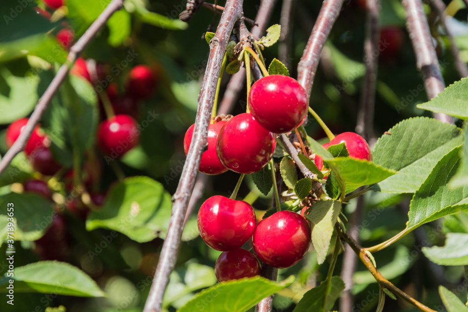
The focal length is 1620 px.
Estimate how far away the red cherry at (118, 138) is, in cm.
80.5
